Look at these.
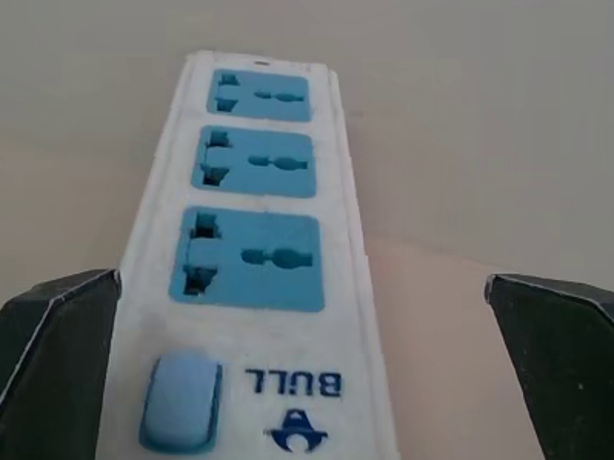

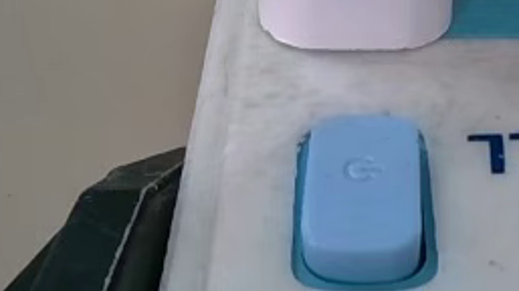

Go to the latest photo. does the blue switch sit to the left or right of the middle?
right
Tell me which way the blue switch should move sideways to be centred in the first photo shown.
right
